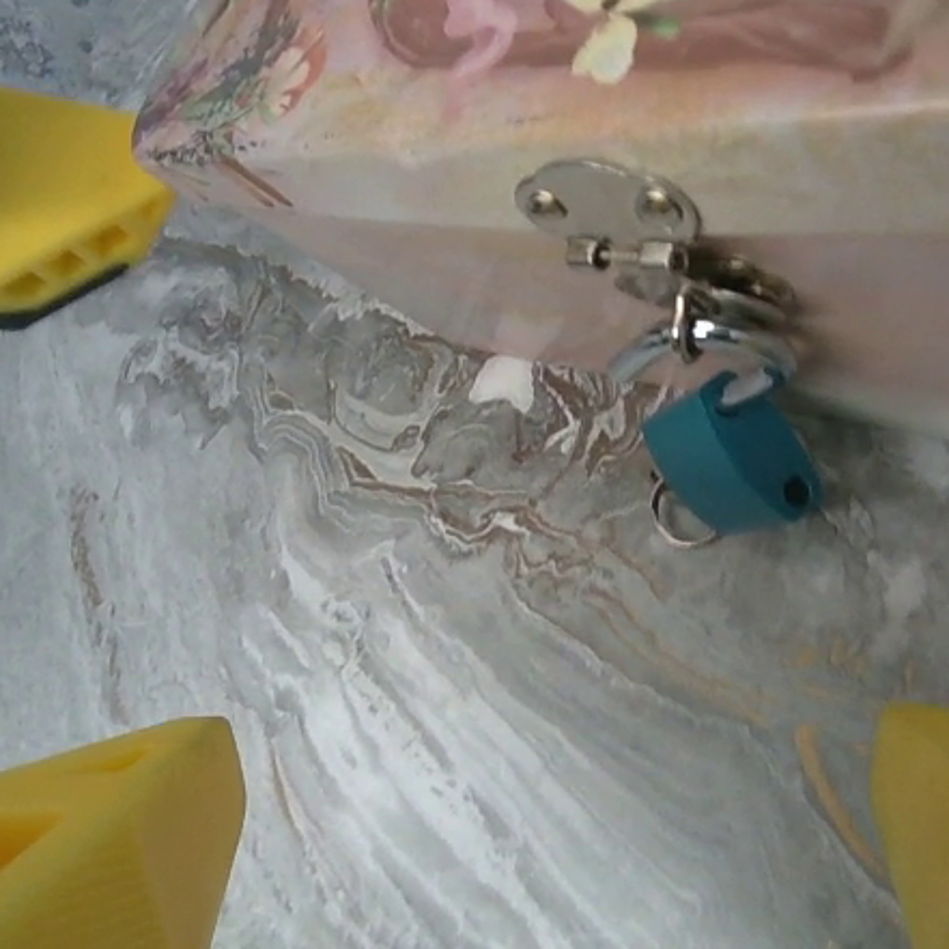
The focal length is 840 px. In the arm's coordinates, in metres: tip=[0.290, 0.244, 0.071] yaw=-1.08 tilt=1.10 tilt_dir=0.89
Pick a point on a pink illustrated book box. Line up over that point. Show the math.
Pink illustrated book box: pixel (758, 46)
Spot straight below the gripper: (767, 794)
Error right in the picture ~ 0.047 m
Error up in the picture ~ 0.046 m
Picture right, in the arm's axes = (cos(yaw), sin(yaw)) = (cos(-1.08), sin(-1.08)) = (0.471, -0.882)
Picture up, in the arm's axes = (-sin(yaw), cos(yaw)) = (0.882, 0.471)
Move = error right * picture right + error up * picture up = 0.047 * (0.471, -0.882) + 0.046 * (0.882, 0.471) = (0.063, -0.020) m
Target = tip + move = (0.290, 0.244) + (0.063, -0.020) = (0.353, 0.224) m
Length of the move = sqrt(0.063**2 + (-0.020)**2) = 0.066 m
Lined up before the move (within 0.02 m)? 0.066 >= 0.02, so no
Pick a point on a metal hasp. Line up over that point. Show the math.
Metal hasp: pixel (607, 207)
Spot straight below the gripper: (767, 794)
Error right in the picture ~ 0.026 m, ignoring height (the point only appears left of the landing spot because of the viewpoint)
Error up in the picture ~ 0.049 m
Picture right, in the arm's axes = (cos(yaw), sin(yaw)) = (cos(-1.08), sin(-1.08)) = (0.471, -0.882)
Picture up, in the arm's axes = (-sin(yaw), cos(yaw)) = (0.882, 0.471)
Move = error right * picture right + error up * picture up = 0.026 * (0.471, -0.882) + 0.049 * (0.882, 0.471) = (0.055, 0.000) m
Target = tip + move = (0.290, 0.244) + (0.055, 0.000) = (0.345, 0.244) m
Length of the move = sqrt(0.055**2 + 0.000**2) = 0.055 m
Lined up before the move (within 0.02 m)? 0.055 >= 0.02, so no
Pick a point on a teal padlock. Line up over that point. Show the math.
Teal padlock: pixel (730, 461)
Spot straight below the gripper: (767, 794)
Error right in the picture ~ 0.015 m, ignoring height (the point only appears left of the landing spot because of the viewpoint)
Error up in the picture ~ 0.041 m
Picture right, in the arm's axes = (cos(yaw), sin(yaw)) = (cos(-1.08), sin(-1.08)) = (0.471, -0.882)
Picture up, in the arm's axes = (-sin(yaw), cos(yaw)) = (0.882, 0.471)
Move = error right * picture right + error up * picture up = 0.015 * (0.471, -0.882) + 0.041 * (0.882, 0.471) = (0.043, 0.006) m
Target = tip + move = (0.290, 0.244) + (0.043, 0.006) = (0.333, 0.250) m
Length of the move = sqrt(0.043**2 + 0.006**2) = 0.043 m
Lined up before the move (within 0.02 m)? 0.043 >= 0.02, so no
